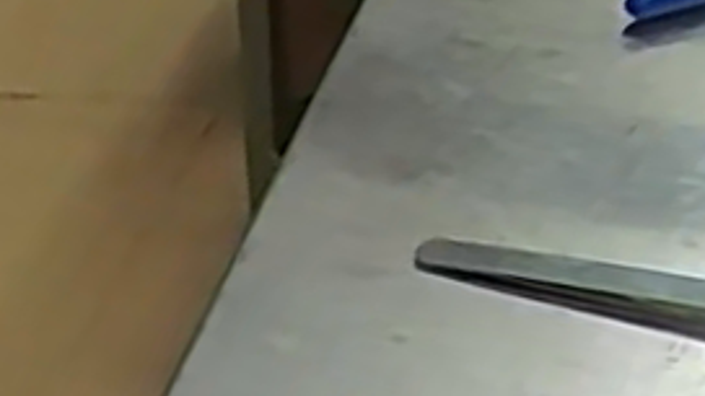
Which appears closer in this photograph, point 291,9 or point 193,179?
point 291,9

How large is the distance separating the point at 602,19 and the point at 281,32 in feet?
2.655

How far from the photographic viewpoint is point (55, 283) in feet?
4.779

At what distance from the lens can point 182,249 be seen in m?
1.352

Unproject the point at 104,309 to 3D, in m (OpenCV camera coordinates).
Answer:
(-0.225, 0.101, 1.354)

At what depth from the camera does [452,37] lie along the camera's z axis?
0.435m

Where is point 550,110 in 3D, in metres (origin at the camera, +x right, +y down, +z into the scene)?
(0.055, -0.024, 0.406)

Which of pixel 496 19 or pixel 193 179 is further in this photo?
pixel 193 179

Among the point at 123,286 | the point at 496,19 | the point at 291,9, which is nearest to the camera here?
the point at 496,19

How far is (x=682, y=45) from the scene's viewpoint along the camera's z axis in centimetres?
42.1

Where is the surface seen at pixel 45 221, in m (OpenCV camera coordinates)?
(-0.320, 0.024, 1.551)

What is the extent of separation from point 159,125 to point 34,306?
0.239m

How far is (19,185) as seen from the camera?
5.350 ft

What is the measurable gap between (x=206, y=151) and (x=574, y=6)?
103.8cm

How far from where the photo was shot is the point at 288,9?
121.0cm

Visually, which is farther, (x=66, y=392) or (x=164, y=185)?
(x=164, y=185)

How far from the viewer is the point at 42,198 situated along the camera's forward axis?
1.581 meters

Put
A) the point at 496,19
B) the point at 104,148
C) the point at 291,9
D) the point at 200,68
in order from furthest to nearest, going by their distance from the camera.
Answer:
the point at 200,68
the point at 104,148
the point at 291,9
the point at 496,19

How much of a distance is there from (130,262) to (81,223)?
12.7cm

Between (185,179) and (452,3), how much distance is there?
39.41 inches

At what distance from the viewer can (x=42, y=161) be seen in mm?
1646

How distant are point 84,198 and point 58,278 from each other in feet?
0.347

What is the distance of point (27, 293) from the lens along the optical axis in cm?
146.3
